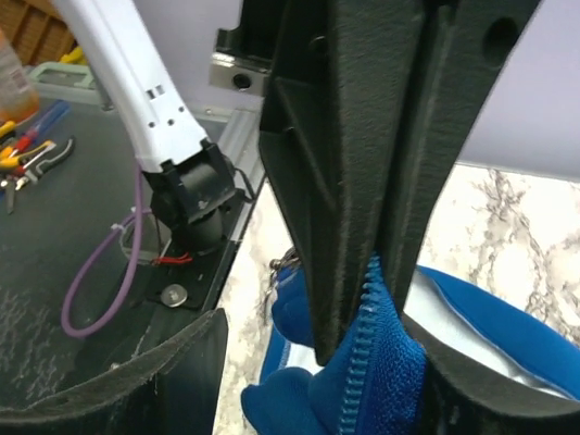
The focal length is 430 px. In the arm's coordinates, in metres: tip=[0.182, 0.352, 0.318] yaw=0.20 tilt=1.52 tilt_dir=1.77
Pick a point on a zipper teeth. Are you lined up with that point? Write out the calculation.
Zipper teeth: at (364, 337)
Spot straight below the gripper: (303, 320)
Offset right in the image: about 0.013 m
Offset up in the image: about -0.032 m
Image right, in the arm's axes = (cos(yaw), sin(yaw)) = (cos(0.20), sin(0.20)) = (0.980, 0.199)
Image up, in the arm's axes = (-sin(yaw), cos(yaw)) = (-0.199, 0.980)
Move = offset right * image right + offset up * image up = 0.013 * (0.980, 0.199) + (-0.032) * (-0.199, 0.980) = (0.019, -0.029) m
Target = tip + move = (0.182, 0.352) + (0.019, -0.029) = (0.201, 0.323) m
Distance to move = sqrt(0.019^2 + (-0.029)^2) = 0.035 m
Lined up (within 0.02 m)? 0.035 >= 0.02, so no
